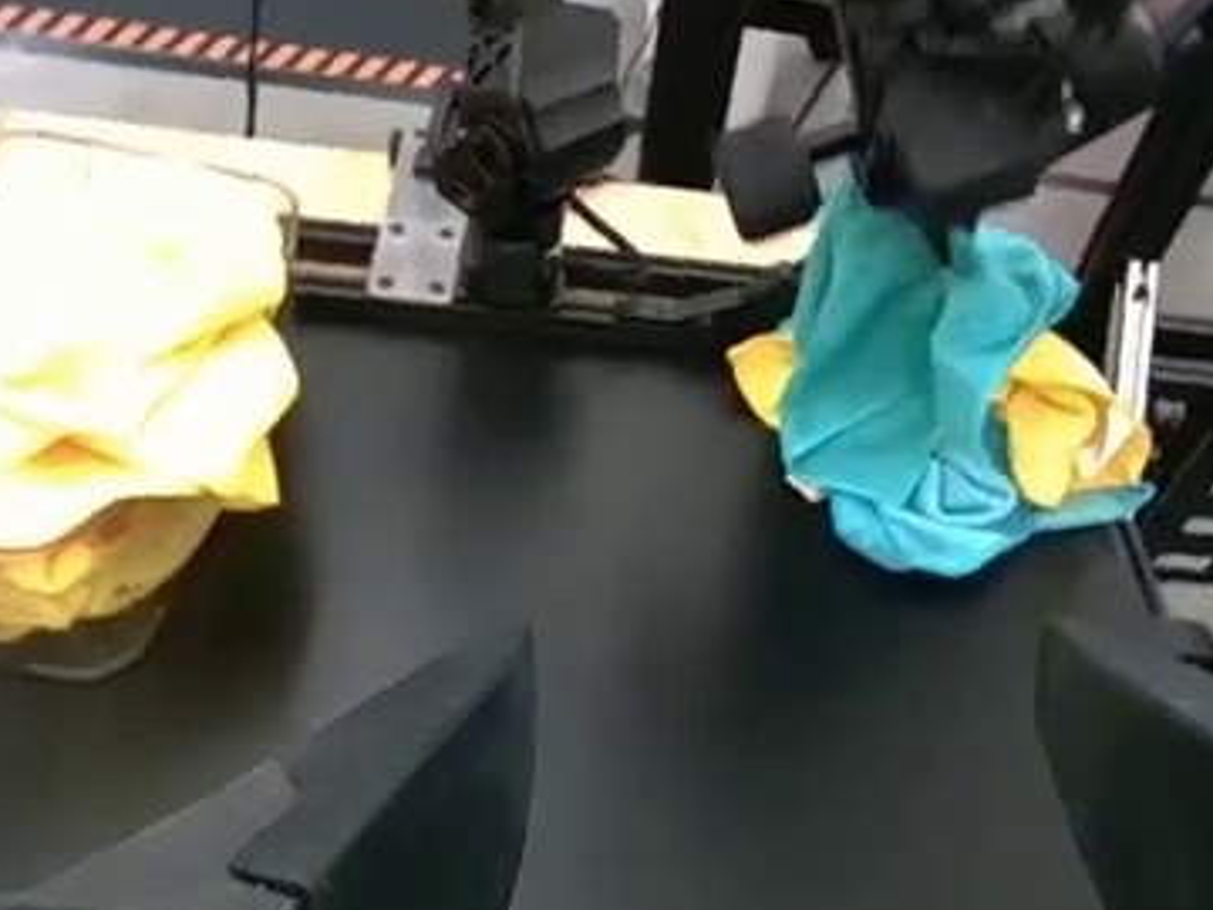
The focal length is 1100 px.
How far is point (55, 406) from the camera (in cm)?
42.2
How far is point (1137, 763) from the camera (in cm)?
8.7
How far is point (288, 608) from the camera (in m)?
0.515
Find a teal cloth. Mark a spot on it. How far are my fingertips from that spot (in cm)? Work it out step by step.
Where the fingertips would meet: at (794, 691), depth ≈ 11.0 cm
Teal cloth: at (911, 325), depth ≈ 57.9 cm
Ahead = object depth - fingertip depth = 57.9 - 11.0 = 46.9 cm
Right of the fingertips ≈ 10.5 cm
Down from the fingertips ≈ -11.2 cm
Total distance = √(ahead² + right² + down²) = √(46.9² + 10.5² + (-11.2)²) = 49.3 cm
